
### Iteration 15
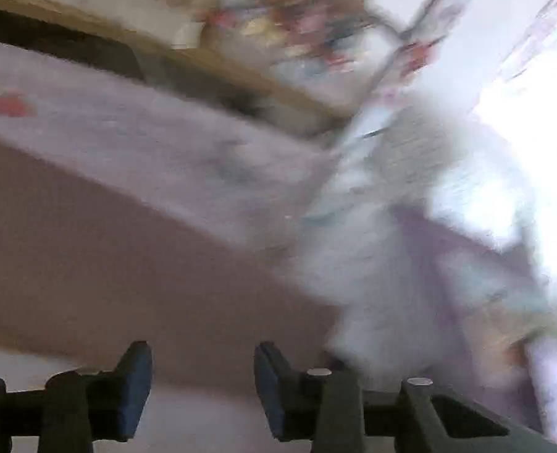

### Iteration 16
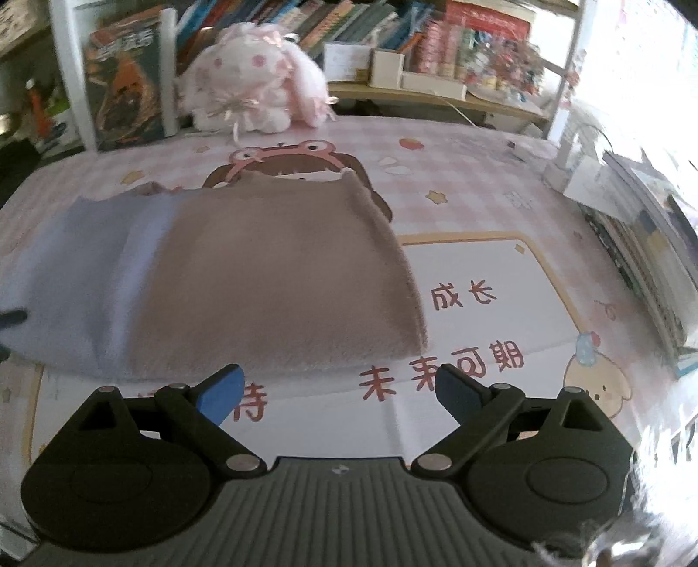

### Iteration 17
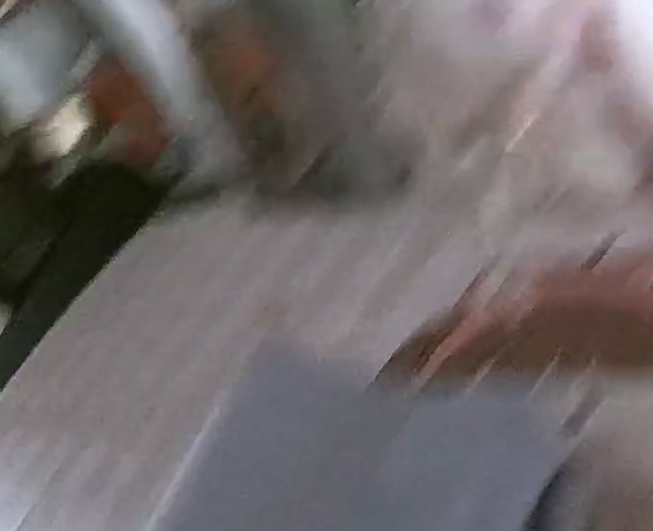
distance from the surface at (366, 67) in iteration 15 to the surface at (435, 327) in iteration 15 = 42.7 centimetres
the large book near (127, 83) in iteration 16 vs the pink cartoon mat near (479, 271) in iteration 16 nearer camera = the pink cartoon mat

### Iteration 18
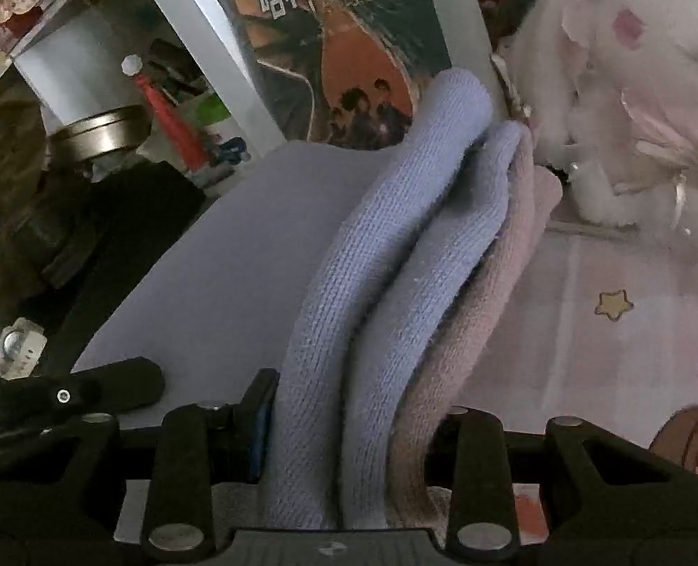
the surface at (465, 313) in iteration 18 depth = 9.9 centimetres
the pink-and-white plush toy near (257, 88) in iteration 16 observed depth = 38.0 centimetres
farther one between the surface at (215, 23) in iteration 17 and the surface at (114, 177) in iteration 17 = the surface at (114, 177) in iteration 17
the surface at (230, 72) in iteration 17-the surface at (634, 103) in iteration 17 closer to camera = the surface at (634, 103) in iteration 17
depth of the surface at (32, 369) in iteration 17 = 64.6 centimetres
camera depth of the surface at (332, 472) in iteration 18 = 9.8 centimetres
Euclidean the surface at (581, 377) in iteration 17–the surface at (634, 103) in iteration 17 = 13.3 centimetres
